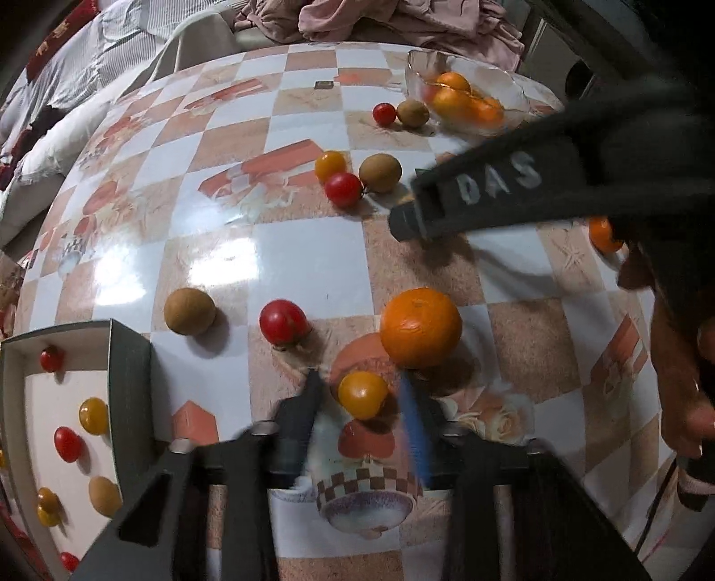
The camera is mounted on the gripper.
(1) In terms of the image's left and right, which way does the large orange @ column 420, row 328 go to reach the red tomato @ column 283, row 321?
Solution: left
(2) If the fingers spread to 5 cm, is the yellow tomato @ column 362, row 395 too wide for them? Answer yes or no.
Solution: No.
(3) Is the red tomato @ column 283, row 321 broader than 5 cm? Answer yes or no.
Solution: No.
